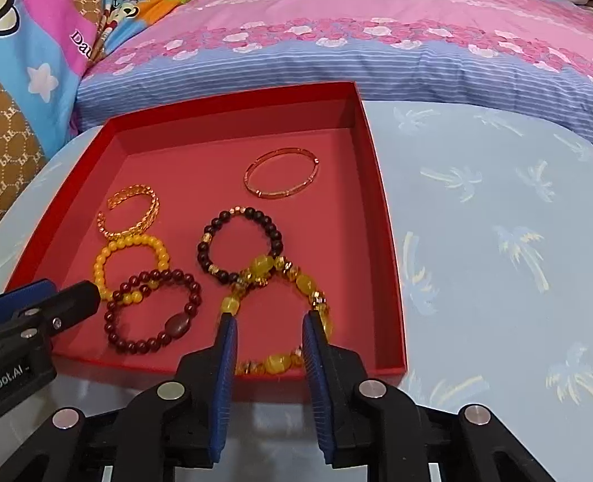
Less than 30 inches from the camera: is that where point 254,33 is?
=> yes
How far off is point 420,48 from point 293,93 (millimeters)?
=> 185 millimeters
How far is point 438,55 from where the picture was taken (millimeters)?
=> 333 millimeters
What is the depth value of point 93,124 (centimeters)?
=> 46 centimeters
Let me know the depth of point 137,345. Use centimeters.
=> 19 centimeters
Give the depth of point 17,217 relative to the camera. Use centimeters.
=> 30 centimeters
